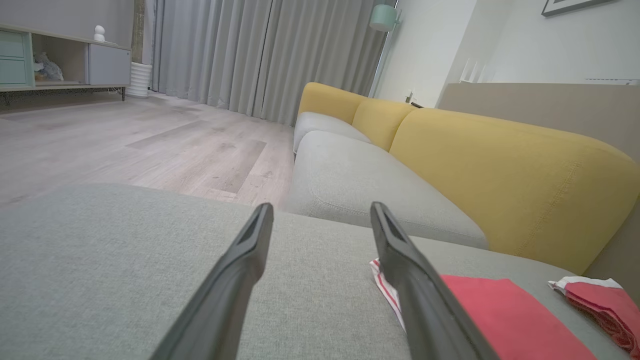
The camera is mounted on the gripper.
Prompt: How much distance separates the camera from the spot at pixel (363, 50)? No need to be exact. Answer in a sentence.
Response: The z-distance from the camera to the spot at pixel (363, 50) is 333 cm.

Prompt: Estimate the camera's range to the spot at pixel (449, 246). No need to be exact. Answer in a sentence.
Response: Seen from the camera, the spot at pixel (449, 246) lies at a depth of 47 cm.

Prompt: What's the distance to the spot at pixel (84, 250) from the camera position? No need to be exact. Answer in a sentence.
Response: The estimated depth of the spot at pixel (84, 250) from the camera is 23 cm.

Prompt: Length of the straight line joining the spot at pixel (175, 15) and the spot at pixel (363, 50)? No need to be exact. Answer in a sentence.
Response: The spot at pixel (175, 15) and the spot at pixel (363, 50) sit about 247 cm from each other.

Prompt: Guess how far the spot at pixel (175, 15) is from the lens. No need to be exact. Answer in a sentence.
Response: Seen from the camera, the spot at pixel (175, 15) lies at a depth of 298 cm.

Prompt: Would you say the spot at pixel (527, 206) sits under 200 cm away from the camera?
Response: yes

